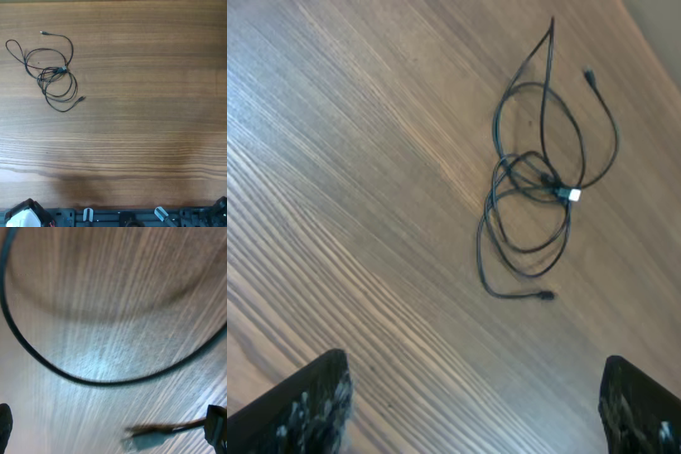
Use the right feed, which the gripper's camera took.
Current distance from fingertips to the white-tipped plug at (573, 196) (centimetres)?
About 41 centimeters.
